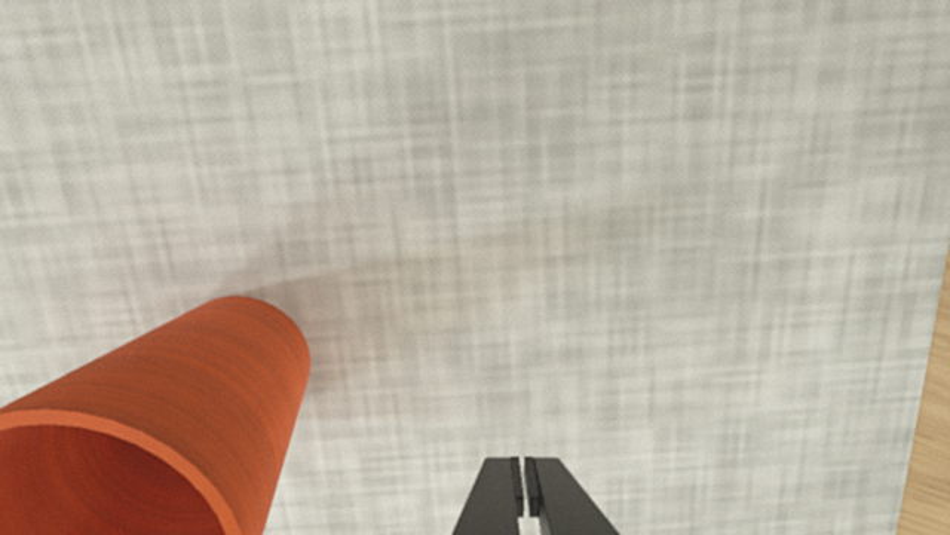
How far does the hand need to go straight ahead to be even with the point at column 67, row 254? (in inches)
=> 2.7 inches
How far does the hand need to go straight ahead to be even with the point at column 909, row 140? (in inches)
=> 2.9 inches
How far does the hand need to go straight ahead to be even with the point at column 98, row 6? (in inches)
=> 2.7 inches
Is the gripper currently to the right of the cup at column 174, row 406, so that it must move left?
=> Yes
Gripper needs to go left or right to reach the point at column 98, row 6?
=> Left
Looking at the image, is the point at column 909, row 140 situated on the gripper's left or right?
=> Right
